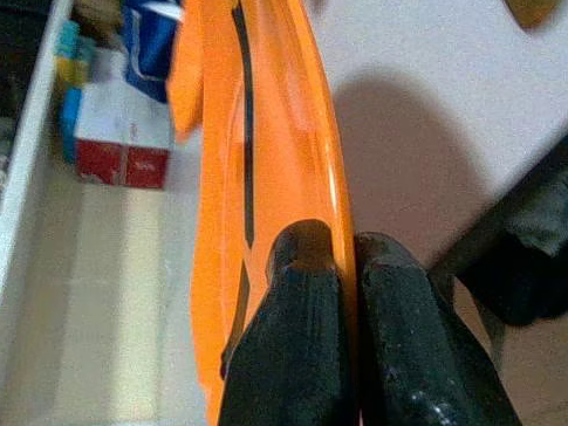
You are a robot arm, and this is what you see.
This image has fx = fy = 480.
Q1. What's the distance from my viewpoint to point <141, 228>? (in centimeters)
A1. That's 98.3 centimeters.

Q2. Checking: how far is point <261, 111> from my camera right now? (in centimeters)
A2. 18.3 centimeters from the camera.

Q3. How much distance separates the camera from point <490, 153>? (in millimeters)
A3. The depth is 140 millimeters.

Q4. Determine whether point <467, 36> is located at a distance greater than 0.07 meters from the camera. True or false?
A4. True

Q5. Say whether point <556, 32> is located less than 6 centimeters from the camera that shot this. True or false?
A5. False

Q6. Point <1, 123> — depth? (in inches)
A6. 38.6 inches.

